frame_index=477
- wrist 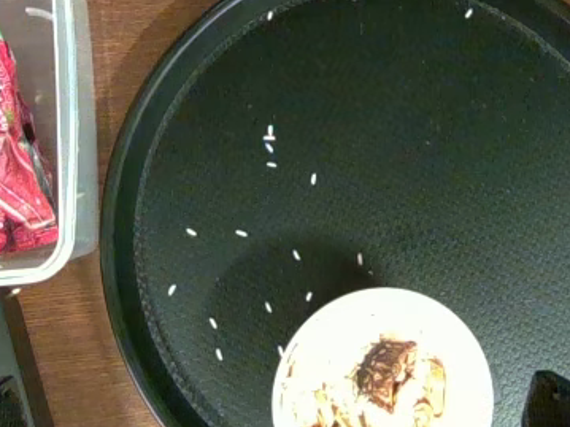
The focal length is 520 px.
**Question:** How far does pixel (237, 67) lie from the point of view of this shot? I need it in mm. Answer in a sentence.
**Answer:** The camera is separated from pixel (237, 67) by 325 millimetres.

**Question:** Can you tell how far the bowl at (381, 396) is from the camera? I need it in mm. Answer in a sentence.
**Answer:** Looking through the camera, the bowl at (381, 396) is about 290 millimetres away.

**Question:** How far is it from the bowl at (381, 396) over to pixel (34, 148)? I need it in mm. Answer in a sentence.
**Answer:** In the real scene, the bowl at (381, 396) and pixel (34, 148) are separated by 245 millimetres, point to point.

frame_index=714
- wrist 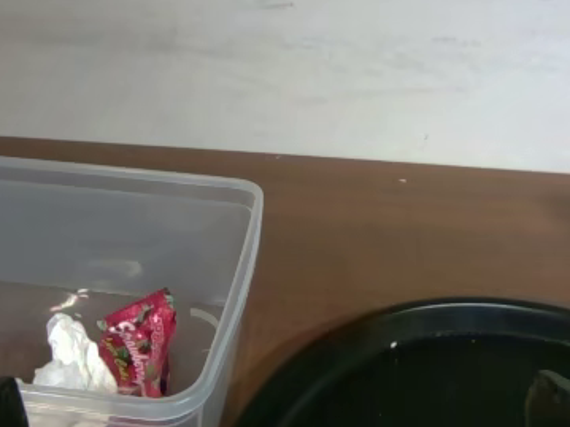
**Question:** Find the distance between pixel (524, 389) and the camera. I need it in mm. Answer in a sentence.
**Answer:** The camera is separated from pixel (524, 389) by 320 millimetres.

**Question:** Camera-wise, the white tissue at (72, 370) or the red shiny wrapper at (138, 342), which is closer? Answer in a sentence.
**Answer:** Between the red shiny wrapper at (138, 342) and the white tissue at (72, 370), the nearer to the camera turns out to be the white tissue.

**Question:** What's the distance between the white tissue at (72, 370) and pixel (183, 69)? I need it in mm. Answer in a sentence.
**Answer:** The estimated distance from pixel (183, 69) to the white tissue at (72, 370) is 398 millimetres.

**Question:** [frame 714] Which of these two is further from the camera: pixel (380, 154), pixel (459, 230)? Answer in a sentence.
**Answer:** When pixel (380, 154) and pixel (459, 230) are compared by camera distance, the farther is pixel (380, 154).

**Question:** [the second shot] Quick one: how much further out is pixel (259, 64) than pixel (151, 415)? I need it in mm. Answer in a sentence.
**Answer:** Relative to pixel (151, 415), pixel (259, 64) is further back by 403 millimetres.

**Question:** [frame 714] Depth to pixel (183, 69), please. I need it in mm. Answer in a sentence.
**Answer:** From the lens, pixel (183, 69) is about 587 millimetres away.

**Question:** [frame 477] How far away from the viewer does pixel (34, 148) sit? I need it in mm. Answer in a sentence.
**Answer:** Looking through the camera, pixel (34, 148) is about 297 millimetres away.

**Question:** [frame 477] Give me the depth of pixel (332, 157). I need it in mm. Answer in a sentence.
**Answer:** The estimated depth of pixel (332, 157) from the camera is 327 millimetres.

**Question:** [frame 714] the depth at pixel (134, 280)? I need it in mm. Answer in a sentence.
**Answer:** From the lens, pixel (134, 280) is about 373 millimetres away.

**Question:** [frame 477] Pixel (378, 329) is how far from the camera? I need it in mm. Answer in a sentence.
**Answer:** The distance between the lens and pixel (378, 329) is 293 millimetres.

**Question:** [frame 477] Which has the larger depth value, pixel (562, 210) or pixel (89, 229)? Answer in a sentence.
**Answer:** Given pixel (562, 210) and pixel (89, 229), the farther one from the lens is pixel (562, 210).

